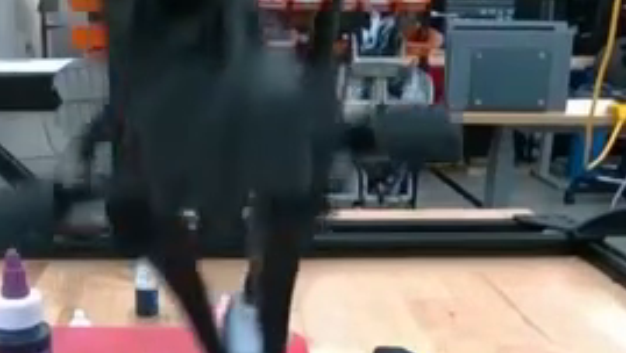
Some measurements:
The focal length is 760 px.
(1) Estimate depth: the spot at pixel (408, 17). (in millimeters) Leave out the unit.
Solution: 2096
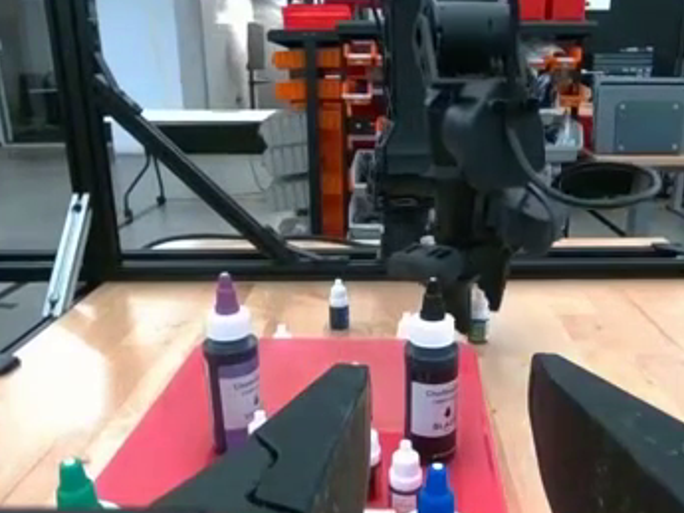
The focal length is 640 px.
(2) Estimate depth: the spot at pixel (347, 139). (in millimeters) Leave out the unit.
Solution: 2103
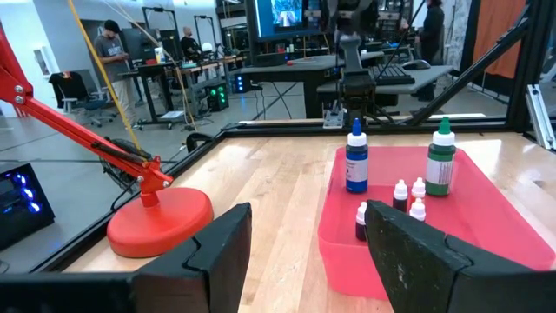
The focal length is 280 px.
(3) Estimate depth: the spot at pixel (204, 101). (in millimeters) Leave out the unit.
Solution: 3654
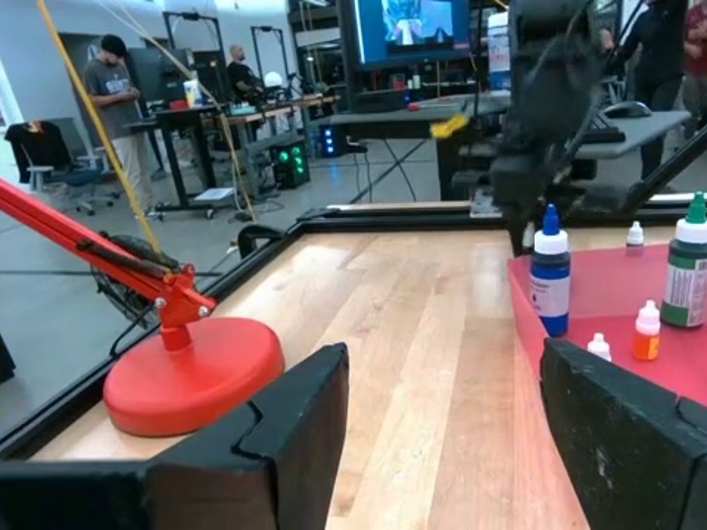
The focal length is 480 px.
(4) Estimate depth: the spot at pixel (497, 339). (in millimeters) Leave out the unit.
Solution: 432
